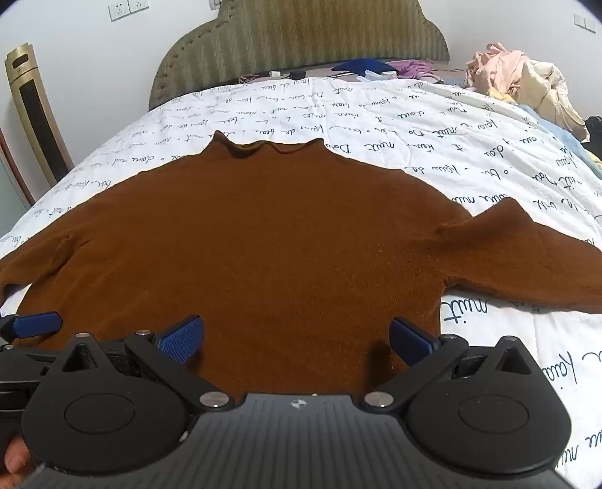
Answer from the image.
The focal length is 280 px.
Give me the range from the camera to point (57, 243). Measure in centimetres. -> 25.6cm
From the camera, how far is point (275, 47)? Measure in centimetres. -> 107.4cm
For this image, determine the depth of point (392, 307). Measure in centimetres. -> 17.6cm
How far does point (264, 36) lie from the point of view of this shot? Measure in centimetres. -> 101.3cm
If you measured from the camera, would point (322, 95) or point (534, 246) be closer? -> point (534, 246)
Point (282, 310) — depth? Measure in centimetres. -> 18.5cm
